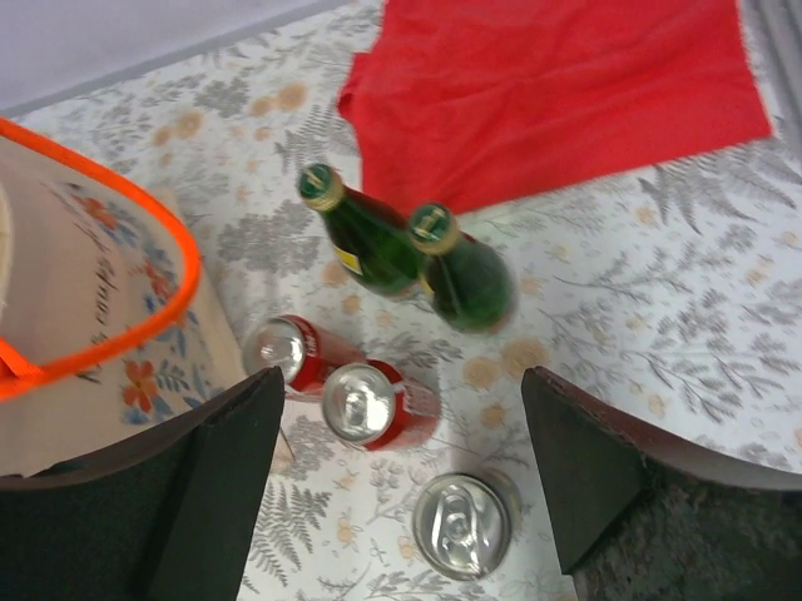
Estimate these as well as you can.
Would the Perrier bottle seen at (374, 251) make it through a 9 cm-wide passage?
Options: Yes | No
Yes
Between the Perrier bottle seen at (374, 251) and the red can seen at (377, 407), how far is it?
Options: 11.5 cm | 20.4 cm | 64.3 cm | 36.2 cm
11.5 cm
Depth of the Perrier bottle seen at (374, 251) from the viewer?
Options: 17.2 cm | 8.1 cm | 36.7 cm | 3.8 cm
36.7 cm
